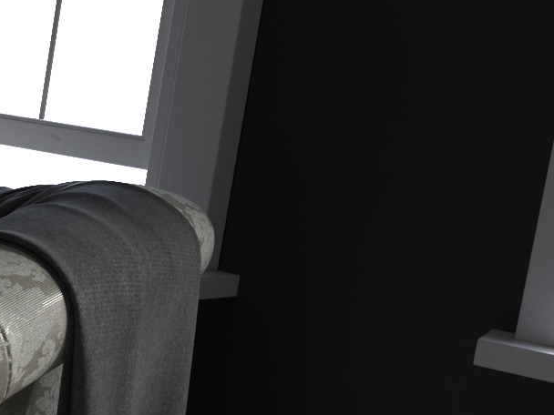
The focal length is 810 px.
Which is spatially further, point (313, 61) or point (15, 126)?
point (15, 126)

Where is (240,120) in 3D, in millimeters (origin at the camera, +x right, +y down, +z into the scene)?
(-111, -263, 2502)

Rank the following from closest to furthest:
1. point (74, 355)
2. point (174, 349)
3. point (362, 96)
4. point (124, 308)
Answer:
point (74, 355) < point (124, 308) < point (174, 349) < point (362, 96)

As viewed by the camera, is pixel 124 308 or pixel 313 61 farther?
pixel 313 61

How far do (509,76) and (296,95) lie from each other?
0.63 meters

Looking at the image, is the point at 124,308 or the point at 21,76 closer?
the point at 124,308

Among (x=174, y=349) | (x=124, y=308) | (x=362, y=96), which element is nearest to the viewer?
(x=124, y=308)

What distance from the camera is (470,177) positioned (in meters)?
2.26

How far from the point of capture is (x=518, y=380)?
2.17 m

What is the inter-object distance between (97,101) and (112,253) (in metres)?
1.55

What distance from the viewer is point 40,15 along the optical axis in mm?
2789

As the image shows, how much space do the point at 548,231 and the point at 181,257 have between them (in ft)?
3.48

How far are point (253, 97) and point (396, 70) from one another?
45 centimetres

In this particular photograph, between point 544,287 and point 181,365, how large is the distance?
1.04 metres

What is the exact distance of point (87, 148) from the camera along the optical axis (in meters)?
2.66

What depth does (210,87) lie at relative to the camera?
2.42 meters

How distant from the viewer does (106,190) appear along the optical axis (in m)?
1.46

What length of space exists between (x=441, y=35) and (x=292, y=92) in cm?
47

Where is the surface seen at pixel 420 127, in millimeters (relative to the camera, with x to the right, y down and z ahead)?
(412, -228, 2320)

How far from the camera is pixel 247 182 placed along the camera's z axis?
2509 millimetres

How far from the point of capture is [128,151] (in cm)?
260

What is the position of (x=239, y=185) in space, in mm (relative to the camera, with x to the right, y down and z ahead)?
(-115, -67, 2517)

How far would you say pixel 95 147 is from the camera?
8.69ft
